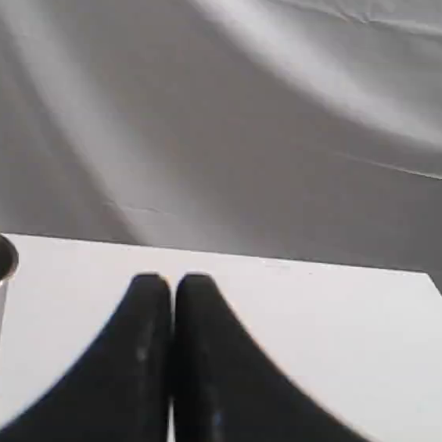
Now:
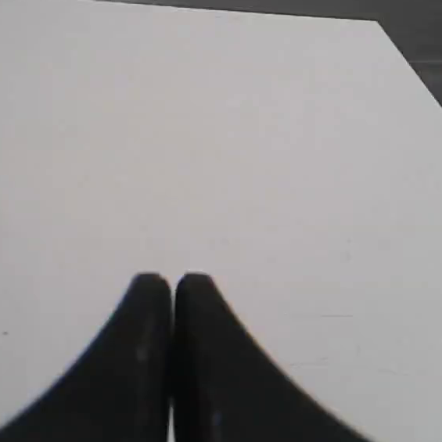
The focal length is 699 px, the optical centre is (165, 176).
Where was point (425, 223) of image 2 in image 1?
out of view
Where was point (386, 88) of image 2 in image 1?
[439, 349]
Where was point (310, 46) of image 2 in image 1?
[359, 295]
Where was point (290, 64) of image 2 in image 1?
[340, 318]
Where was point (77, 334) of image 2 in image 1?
out of view
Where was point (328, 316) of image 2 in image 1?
out of view
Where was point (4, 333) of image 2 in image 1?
out of view
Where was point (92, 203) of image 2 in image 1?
out of view
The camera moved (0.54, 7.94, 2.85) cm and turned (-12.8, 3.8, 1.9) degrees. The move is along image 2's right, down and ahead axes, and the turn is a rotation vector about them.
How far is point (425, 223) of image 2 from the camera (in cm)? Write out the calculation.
In image 1: out of view, so can't triangulate
Depth ≈ 45.6 cm
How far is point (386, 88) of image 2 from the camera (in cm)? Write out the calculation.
In image 1: (439, 349)
Lens distortion: small
Corrected for the turn = (439, 349) rotated by (12.8, -3.8, -1.9) degrees = (383, 179)
Shift in y = 179 - 88 = 91 px
Pixels from centre = 179 - 176 = 3 px
Depth = (focal length × move down - pixels from centre × move ahead) / shift = (699 × 7.94 - 3 × 2.85) / 91 = (5550.06 - 8.55) / 91 = 5541.51 / 91 = 60.9 cm
